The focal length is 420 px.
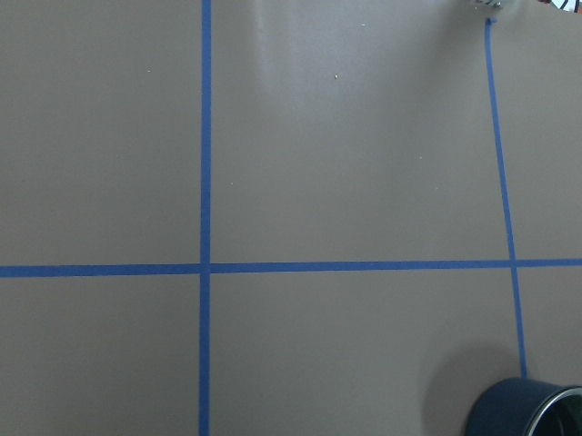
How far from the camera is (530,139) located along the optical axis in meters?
0.597

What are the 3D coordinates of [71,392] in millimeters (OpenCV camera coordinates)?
(-191, 151, 367)

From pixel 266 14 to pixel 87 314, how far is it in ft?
1.215

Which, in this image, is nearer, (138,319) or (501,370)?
(138,319)

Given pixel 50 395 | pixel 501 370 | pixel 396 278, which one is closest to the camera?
pixel 50 395

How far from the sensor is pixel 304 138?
0.477 metres

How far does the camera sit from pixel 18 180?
0.376 metres

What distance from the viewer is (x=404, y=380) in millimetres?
476

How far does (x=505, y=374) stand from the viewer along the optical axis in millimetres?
524

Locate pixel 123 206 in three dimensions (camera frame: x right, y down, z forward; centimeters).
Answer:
(-16.0, -1.3, 40.2)

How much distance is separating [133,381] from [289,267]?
18.4 cm

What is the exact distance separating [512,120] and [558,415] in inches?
14.95

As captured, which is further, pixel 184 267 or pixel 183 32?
pixel 183 32

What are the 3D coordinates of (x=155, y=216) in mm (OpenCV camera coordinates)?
(-132, -3, 411)

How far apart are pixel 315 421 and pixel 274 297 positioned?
0.134 metres

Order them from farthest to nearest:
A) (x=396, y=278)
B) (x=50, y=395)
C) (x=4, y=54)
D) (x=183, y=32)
(x=396, y=278) > (x=183, y=32) > (x=4, y=54) > (x=50, y=395)

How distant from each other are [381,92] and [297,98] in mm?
113

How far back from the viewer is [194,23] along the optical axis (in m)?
0.451

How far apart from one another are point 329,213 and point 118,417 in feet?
0.943

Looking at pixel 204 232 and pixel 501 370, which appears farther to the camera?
pixel 501 370

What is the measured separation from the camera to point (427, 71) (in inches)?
21.64

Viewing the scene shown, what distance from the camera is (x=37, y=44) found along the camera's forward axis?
1.302ft

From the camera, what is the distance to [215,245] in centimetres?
42.7
